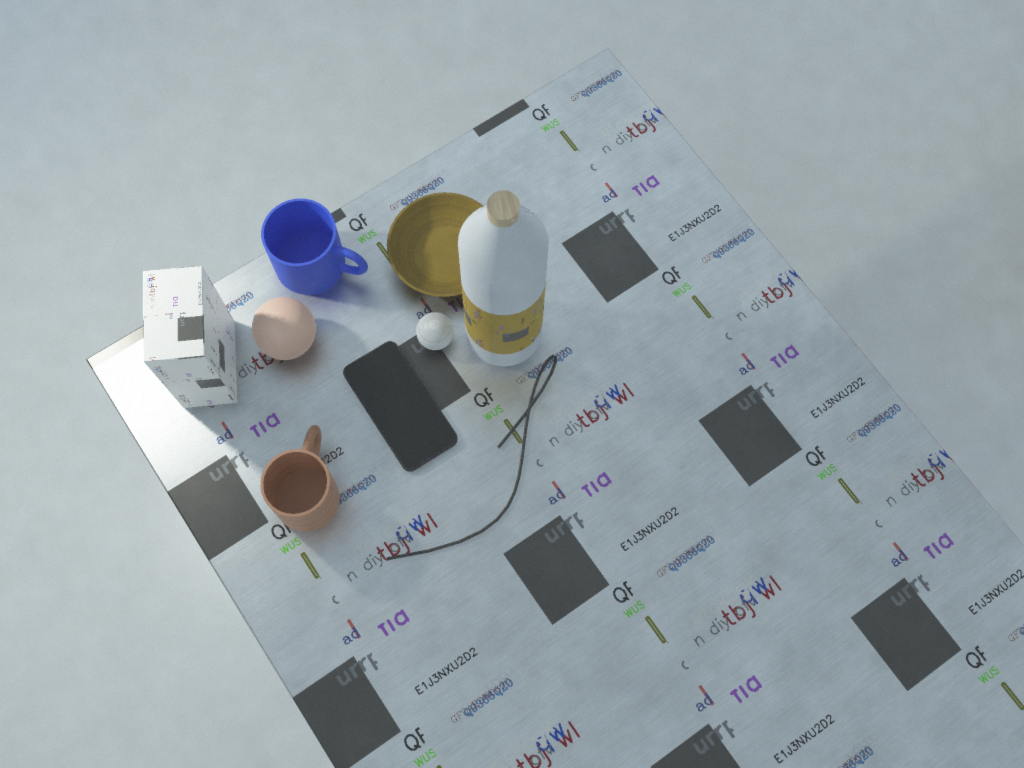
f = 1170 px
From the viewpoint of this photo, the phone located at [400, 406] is 131 cm away.
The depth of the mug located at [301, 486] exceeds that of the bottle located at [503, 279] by 17 cm.
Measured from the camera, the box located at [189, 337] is 118 cm away.
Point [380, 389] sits 132 cm from the camera.
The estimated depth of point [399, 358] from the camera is 133 cm.
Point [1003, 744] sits 121 cm from the camera.
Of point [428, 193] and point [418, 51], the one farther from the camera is point [418, 51].
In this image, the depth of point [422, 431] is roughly 130 cm.
